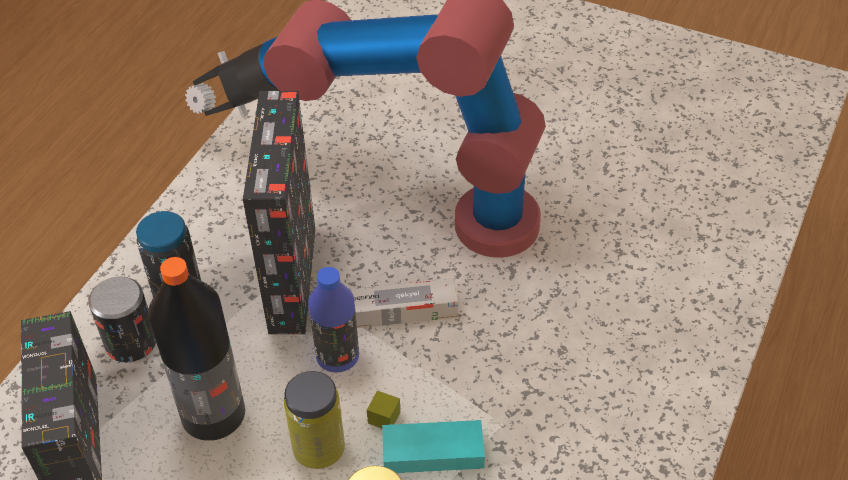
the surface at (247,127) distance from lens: 1.97 m
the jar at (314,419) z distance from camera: 1.45 m
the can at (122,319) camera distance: 1.58 m
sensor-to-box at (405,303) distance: 1.67 m
